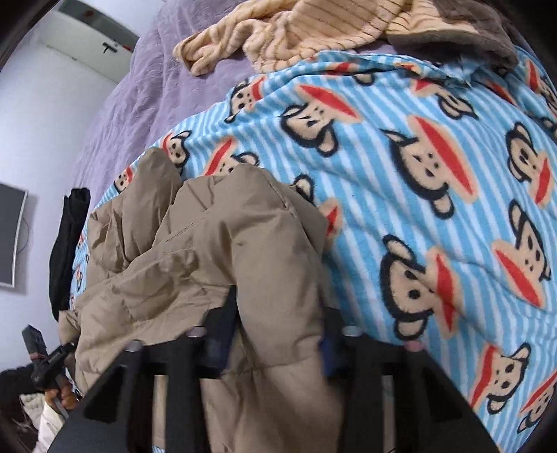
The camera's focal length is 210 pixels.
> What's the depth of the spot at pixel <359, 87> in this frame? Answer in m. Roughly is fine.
0.16 m
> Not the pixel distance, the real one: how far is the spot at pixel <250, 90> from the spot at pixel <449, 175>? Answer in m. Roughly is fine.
0.23 m
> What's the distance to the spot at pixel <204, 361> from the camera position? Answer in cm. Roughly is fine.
7 cm
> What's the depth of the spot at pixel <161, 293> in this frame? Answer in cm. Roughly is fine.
16 cm
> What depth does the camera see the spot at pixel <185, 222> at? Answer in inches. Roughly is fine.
8 in
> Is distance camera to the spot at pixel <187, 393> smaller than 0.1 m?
Yes
